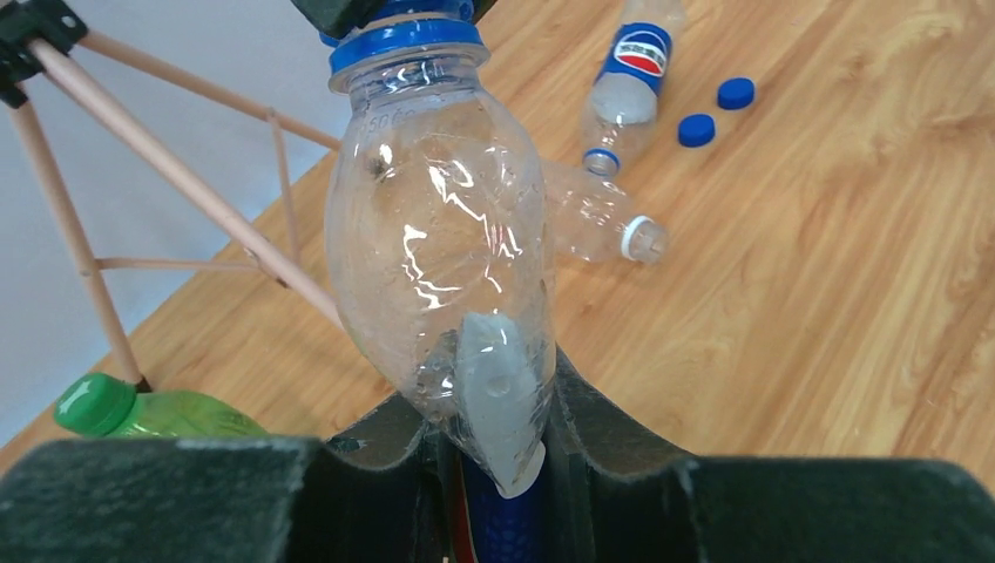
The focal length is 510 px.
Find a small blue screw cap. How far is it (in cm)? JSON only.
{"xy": [696, 129], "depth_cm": 42.1}
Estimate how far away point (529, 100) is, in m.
0.557
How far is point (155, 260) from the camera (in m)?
0.458
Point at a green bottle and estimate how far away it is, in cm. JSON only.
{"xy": [101, 409], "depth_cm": 25.0}
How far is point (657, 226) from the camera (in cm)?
34.2
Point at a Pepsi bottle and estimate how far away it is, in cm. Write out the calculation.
Pixel: (620, 110)
Opposite edges: (598, 76), (660, 94)
Apparent size = sqrt((660 - 598)^2 + (94 - 76)^2) = 65 px
True size: about 5.6 cm
Depth = focal length * true size / apparent size = 510 * 5.6 / 65 = 43.9 cm
